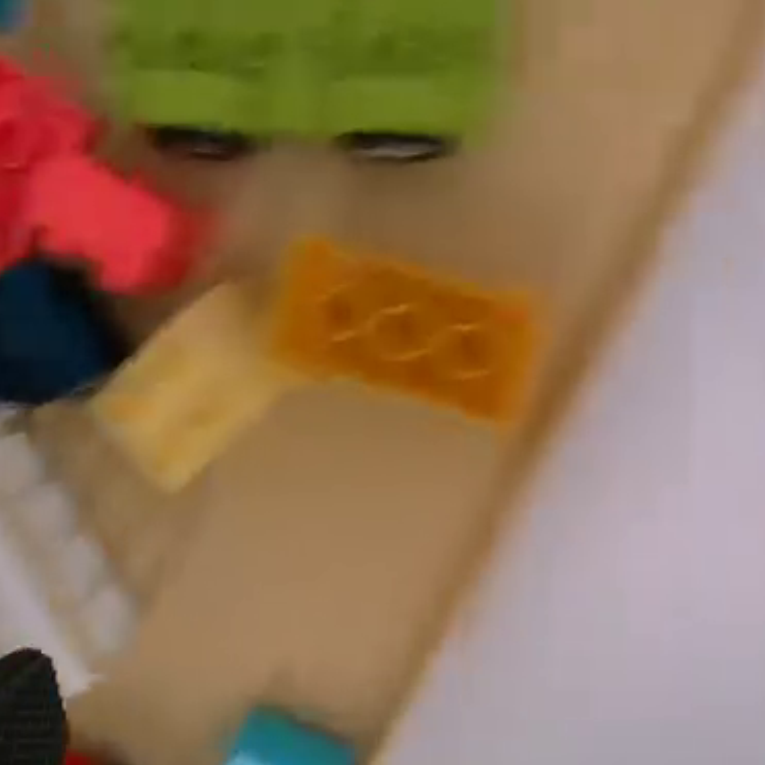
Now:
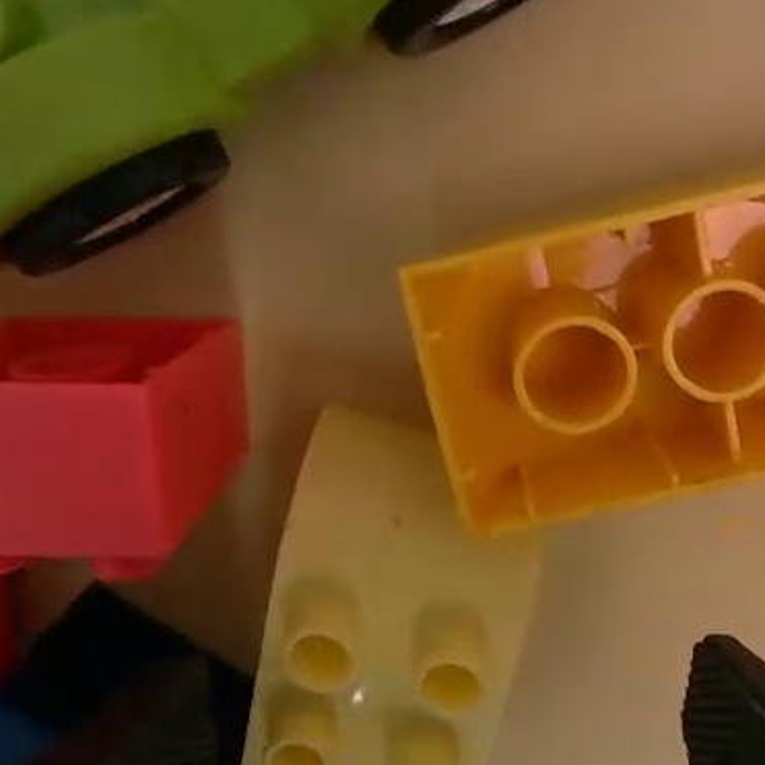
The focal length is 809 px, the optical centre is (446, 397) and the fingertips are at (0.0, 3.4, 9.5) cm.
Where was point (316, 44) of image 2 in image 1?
[311, 133]
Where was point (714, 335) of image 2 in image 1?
[399, 327]
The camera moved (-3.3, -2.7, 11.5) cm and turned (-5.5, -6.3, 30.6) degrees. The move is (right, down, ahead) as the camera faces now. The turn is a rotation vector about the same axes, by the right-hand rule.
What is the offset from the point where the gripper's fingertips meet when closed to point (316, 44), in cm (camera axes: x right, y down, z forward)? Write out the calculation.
Same point in image 1: (311, 133)
Lens distortion: small
Corrected for the turn = (311, 133) rotated by (5.5, 6.3, -30.6) degrees = (258, 139)
Disparity in y = 139 - 44 = 95 px
Pixels from centre = 139 - 397 = -258 px
Depth = (focal length * move down - pixels from centre * move ahead) / disparity = (809 * (-2.7) - (-258) * 11.5) / 95 = (-2184.3 - (-2967)) / 95 = 782.7 / 95 = 8.2 cm
Right of the camera = (x - centre x) * depth / focal length = (316 - 446) * 8.2 / 809 = -1.3 cm
Down from the camera = (y - centre y) * depth / focal length = (44 - 397) * 8.2 / 809 = -3.6 cm
From the fingertips = (right, down, depth) - fingertips = (-1.3, -3.6, 8.2) - (0.0, 3.4, 9.5) = (-1.3, -7.0, -1.3) cm
Would the fingertips close on that exact spot? no
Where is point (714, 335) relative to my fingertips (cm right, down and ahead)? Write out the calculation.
Same point in image 1: (399, 327)
Lens distortion: small
Corrected for the turn = (399, 327) rotated by (5.5, 6.3, -30.6) degrees = (434, 263)
Disparity in x = 434 - 714 = -280 px
Pixels from centre = 434 - 446 = -12 px
Depth = (focal length * move right - pixels from centre * move ahead) / disparity = (809 * (-3.3) - (-12) * 11.5) / (-280) = (-2669.7 - (-138)) / (-280) = -2531.7 / (-280) = 9.0 cm
Right of the camera = (x - centre x) * depth / focal length = (714 - 446) * 9.0 / 809 = 3.0 cm
Down from the camera = (y - centre y) * depth / focal length = (335 - 397) * 9.0 / 809 = -0.7 cm
From the fingertips = (right, down, depth) - fingertips = (3.0, -0.7, 9.0) - (0.0, 3.4, 9.5) = (3.0, -4.1, -0.5) cm
Would the fingertips close on that exact spot? no
